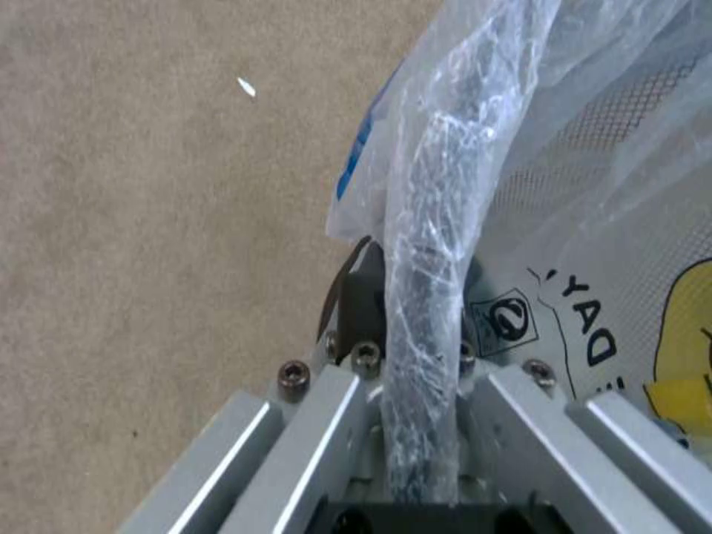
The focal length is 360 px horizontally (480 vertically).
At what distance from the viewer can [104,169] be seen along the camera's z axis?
43.5 centimetres

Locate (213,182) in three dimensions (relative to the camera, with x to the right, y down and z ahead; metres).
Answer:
(-0.182, -0.083, 0.461)

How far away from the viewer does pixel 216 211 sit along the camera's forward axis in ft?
1.488

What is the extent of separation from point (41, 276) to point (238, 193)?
0.737 feet

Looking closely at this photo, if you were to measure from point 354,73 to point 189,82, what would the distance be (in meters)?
0.232

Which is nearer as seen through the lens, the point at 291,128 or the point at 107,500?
the point at 107,500

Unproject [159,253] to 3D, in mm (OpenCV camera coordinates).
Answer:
(-234, -13, 429)

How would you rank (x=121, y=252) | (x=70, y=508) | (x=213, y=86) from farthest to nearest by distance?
(x=213, y=86)
(x=121, y=252)
(x=70, y=508)

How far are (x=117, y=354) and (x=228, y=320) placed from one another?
12.1 cm

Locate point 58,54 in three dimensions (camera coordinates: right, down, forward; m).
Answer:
(-0.377, -0.203, 0.454)

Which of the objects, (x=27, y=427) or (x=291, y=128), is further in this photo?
(x=291, y=128)

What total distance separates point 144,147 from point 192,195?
0.253ft

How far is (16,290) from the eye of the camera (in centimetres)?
38.9

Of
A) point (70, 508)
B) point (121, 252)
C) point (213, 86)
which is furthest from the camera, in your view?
point (213, 86)

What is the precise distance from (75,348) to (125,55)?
28.8cm

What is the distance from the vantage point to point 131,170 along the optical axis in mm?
442

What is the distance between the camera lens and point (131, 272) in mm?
418

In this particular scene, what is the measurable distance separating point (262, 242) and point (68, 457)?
0.863 ft

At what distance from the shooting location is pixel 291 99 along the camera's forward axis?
509 mm

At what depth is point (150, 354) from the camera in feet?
1.324

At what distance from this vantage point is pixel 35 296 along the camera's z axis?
0.392 meters

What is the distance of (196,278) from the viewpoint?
0.432 meters
